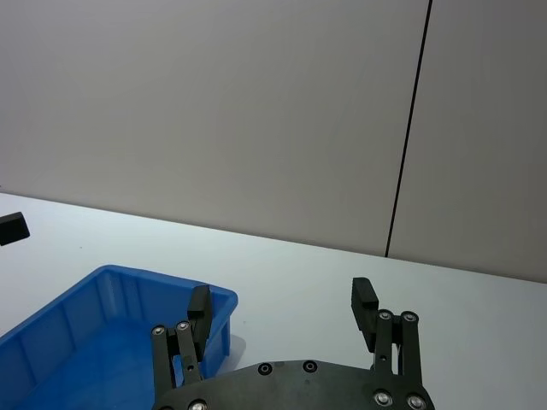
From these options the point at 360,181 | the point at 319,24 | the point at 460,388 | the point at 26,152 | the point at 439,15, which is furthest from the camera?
the point at 26,152

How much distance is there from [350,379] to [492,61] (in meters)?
0.474

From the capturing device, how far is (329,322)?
0.423 meters

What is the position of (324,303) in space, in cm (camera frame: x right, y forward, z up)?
(7.1, 45.6, -13.3)

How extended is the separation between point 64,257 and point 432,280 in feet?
1.907

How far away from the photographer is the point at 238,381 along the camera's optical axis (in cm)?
10.1

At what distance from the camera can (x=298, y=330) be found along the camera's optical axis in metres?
0.408

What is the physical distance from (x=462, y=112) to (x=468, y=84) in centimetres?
3.6

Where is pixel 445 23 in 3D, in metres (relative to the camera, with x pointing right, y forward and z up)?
(0.221, 0.424, 0.232)

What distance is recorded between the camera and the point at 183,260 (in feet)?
1.776

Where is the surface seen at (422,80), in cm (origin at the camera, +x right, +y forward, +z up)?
(20.6, 45.7, 17.1)

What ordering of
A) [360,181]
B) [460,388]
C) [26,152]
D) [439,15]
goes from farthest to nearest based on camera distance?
1. [26,152]
2. [360,181]
3. [439,15]
4. [460,388]

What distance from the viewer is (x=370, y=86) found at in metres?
0.480

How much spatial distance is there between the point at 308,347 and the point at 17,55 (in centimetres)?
72.1

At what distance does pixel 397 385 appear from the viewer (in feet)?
0.316

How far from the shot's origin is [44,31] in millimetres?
588

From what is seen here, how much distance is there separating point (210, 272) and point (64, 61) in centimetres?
46.4

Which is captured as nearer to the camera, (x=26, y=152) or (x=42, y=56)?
(x=42, y=56)

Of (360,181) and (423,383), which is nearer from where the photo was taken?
(423,383)

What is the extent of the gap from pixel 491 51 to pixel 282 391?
48.8 cm

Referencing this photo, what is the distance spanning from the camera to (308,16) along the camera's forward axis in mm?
473

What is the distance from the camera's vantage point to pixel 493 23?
40.7 cm

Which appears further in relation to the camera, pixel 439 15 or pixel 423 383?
pixel 439 15
